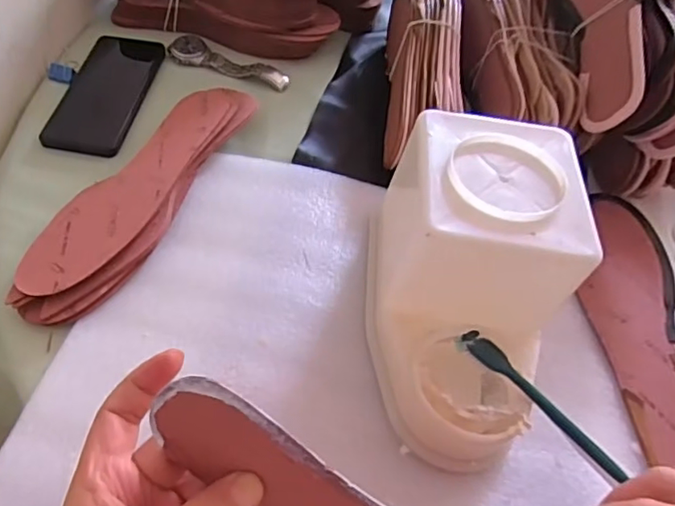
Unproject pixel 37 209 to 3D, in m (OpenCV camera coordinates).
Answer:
(-0.260, -0.038, 0.447)

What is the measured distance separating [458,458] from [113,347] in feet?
0.753

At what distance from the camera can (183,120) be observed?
0.488m

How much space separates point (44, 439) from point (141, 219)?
0.173 m

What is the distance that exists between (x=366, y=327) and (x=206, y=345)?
11.2 cm

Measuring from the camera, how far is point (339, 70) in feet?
1.969

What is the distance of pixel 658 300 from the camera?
1.522 feet

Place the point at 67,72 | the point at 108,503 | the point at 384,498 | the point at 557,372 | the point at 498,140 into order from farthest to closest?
the point at 67,72 → the point at 557,372 → the point at 498,140 → the point at 384,498 → the point at 108,503

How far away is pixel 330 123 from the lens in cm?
54.3

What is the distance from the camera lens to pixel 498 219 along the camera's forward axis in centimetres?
33.9

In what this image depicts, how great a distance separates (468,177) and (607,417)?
7.27 inches

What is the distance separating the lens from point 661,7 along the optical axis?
0.488 meters

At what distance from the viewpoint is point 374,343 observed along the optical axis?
0.393m

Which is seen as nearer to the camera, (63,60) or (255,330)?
(255,330)

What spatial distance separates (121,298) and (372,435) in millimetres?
198

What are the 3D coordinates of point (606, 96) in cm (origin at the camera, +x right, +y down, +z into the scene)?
(20.1, -12.2, 48.3)

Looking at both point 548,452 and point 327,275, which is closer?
point 548,452

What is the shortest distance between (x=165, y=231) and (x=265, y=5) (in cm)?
28.3

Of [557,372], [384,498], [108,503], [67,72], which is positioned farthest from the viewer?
[67,72]

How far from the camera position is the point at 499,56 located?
53.3 cm

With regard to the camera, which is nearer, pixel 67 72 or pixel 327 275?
pixel 327 275

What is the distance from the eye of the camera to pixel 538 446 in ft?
1.254

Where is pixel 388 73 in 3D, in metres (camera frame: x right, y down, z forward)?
(0.047, -0.184, 0.595)
